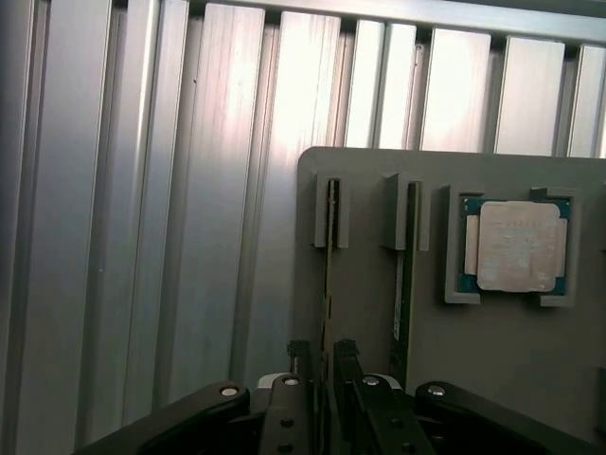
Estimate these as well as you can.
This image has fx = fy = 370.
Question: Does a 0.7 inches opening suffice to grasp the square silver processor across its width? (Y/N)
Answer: N

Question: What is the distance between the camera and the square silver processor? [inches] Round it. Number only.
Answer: 7

